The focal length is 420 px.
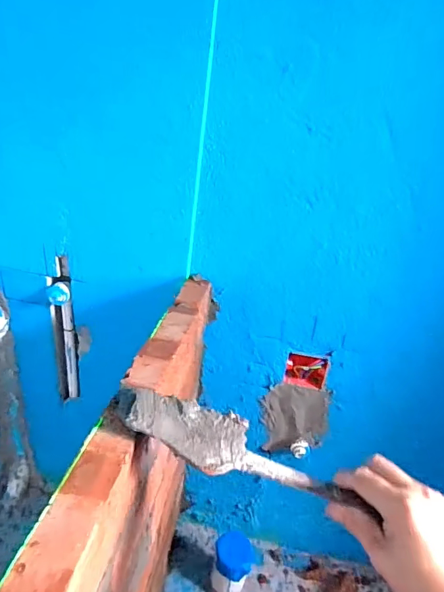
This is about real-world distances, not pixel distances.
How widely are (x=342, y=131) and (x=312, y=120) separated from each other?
1.82 inches

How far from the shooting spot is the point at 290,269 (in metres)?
0.72

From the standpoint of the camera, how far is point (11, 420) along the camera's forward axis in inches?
39.68

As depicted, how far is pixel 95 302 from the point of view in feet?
2.75

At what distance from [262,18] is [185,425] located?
53.8 centimetres

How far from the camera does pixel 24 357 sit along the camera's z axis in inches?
36.48

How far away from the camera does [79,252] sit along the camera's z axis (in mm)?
791

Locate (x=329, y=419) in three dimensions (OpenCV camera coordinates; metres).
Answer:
(0.219, 0.252, 0.864)

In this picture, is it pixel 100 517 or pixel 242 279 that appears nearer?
pixel 100 517

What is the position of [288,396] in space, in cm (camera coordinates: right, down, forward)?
(13.3, 20.1, 85.0)

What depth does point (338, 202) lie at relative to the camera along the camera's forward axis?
660 mm

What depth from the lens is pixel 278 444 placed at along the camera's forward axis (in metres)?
0.88

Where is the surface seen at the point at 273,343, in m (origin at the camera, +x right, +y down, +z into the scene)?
(0.096, 0.090, 0.796)

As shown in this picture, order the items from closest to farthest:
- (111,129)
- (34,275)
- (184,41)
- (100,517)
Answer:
(100,517) → (184,41) → (111,129) → (34,275)

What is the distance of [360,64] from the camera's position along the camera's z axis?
0.58 m

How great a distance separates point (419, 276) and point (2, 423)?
0.98m

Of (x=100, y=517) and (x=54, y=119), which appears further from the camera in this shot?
(x=54, y=119)

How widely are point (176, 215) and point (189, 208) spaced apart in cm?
2.7

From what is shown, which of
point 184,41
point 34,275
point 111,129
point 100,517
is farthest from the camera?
point 34,275

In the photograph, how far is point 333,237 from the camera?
26.97 inches

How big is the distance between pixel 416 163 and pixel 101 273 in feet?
1.86

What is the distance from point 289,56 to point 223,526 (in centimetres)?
100.1

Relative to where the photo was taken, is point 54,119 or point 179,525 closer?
point 54,119
